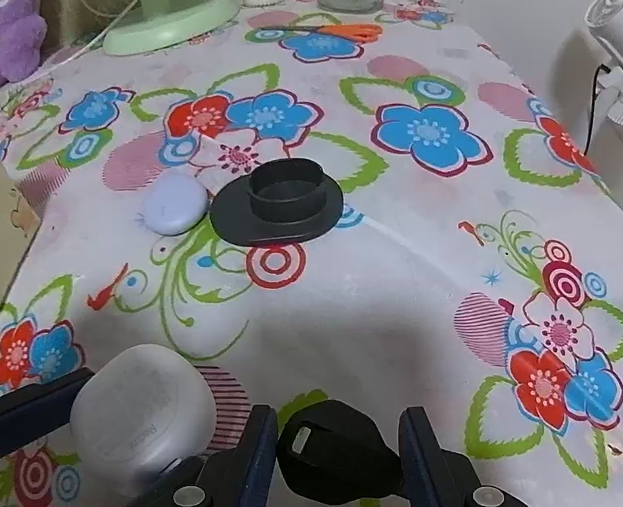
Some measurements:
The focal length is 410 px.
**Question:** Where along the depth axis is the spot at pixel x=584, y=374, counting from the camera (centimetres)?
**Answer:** The camera is 15.6 cm from the spot at pixel x=584, y=374.

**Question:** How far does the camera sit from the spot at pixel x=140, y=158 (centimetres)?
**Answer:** Maybe 26.6 cm.

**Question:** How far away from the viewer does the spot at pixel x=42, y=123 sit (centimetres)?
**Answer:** I'd estimate 32.8 cm.

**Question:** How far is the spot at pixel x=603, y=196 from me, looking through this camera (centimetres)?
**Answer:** I'd say 23.0 cm.

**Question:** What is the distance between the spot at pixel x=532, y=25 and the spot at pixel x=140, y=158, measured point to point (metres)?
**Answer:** My estimate is 0.665 m.

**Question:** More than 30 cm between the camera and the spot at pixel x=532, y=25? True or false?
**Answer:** True

